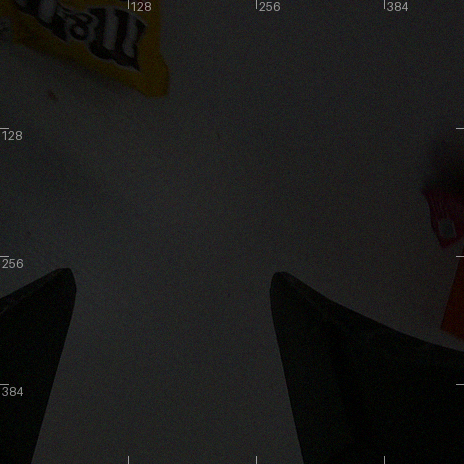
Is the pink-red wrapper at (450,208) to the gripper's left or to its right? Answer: right
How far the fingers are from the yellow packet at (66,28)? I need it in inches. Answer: about 4.7 inches
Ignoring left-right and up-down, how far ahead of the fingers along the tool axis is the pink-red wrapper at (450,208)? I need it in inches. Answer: about 6.1 inches
